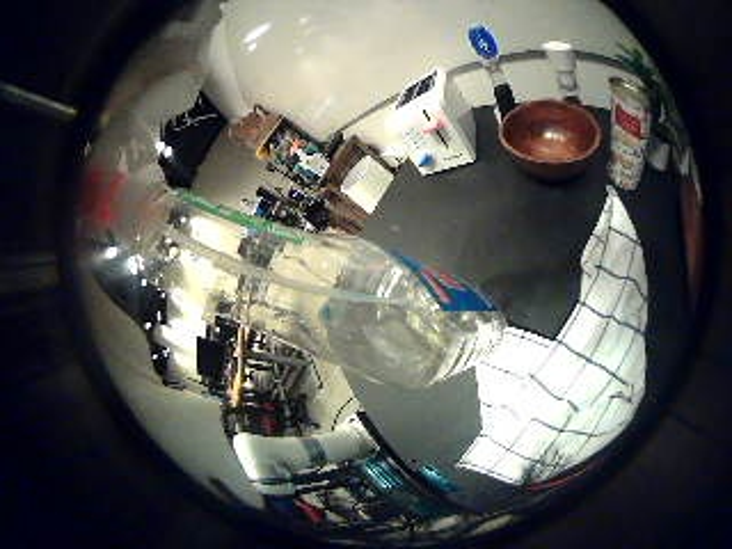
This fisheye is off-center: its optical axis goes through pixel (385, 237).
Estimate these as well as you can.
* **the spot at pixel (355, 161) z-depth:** 119.3 centimeters
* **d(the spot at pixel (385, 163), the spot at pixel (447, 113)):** 113.5 centimeters
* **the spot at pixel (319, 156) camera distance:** 101.8 centimeters
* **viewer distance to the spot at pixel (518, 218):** 25.9 centimeters
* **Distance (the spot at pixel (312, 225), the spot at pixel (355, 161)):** 192.7 centimeters
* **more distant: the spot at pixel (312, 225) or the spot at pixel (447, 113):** the spot at pixel (312, 225)
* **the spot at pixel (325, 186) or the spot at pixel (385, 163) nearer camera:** the spot at pixel (325, 186)
